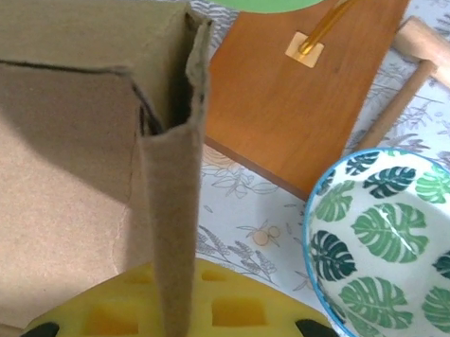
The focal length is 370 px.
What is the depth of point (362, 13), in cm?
30.7
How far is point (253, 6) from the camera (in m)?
0.12
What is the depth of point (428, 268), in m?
0.25
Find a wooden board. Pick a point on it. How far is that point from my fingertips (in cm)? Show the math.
Where the fingertips would meet: pixel (176, 279), depth ≈ 9.3 cm
Wooden board: pixel (282, 101), depth ≈ 28.0 cm
Ahead = object depth − fingertip depth = 28.0 − 9.3 = 18.7 cm
Right of the fingertips ≈ 8.3 cm
Down from the fingertips ≈ -6.4 cm
Total distance = √(ahead² + right² + down²) = √(18.7² + 8.3² + (-6.4)²) = 21.4 cm
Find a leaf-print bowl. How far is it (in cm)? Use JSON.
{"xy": [391, 243], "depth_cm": 26.1}
